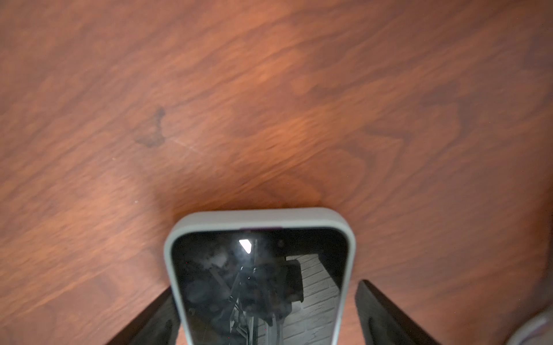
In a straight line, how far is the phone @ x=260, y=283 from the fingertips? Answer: 0.017 m
